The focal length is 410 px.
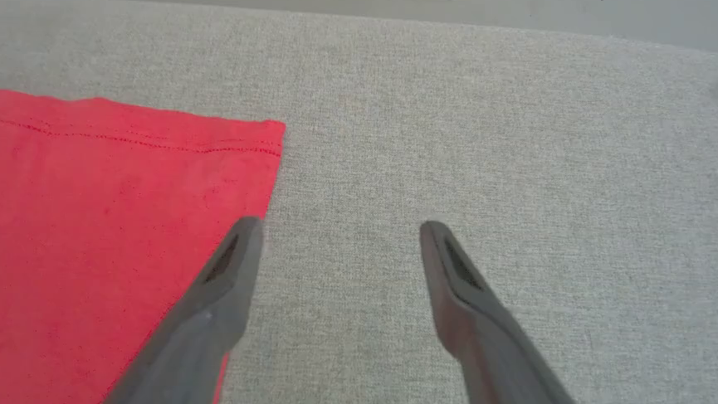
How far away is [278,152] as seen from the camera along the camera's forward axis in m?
0.21

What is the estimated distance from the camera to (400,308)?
19.1 cm

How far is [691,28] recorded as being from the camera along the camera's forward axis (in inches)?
28.76

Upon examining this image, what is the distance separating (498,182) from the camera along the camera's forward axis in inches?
8.66

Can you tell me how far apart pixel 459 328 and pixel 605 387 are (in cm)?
15.5

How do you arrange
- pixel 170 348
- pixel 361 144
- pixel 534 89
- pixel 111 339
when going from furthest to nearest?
pixel 534 89 > pixel 361 144 > pixel 111 339 > pixel 170 348

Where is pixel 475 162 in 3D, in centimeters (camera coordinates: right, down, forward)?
(6.2, -2.1, 22.3)

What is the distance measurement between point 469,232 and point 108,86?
8.18 inches

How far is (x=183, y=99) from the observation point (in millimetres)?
216

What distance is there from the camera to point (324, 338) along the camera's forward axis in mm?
182

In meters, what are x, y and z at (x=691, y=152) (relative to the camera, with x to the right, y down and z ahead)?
(0.191, -0.029, 0.247)

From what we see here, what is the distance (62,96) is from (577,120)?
287 millimetres

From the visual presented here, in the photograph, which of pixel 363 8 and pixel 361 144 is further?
pixel 363 8

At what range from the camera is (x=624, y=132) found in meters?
0.24

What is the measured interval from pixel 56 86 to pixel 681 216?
34.7cm

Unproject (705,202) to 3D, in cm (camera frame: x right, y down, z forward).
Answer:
(19.1, 0.0, 23.6)

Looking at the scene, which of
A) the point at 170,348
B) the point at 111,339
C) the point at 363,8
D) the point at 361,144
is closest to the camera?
the point at 170,348

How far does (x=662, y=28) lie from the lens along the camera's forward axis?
0.72 m

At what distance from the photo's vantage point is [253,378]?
17.3cm

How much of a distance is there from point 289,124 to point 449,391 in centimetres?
15.0

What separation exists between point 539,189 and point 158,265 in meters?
0.19

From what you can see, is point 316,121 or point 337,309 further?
point 316,121

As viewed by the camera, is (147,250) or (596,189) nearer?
(147,250)
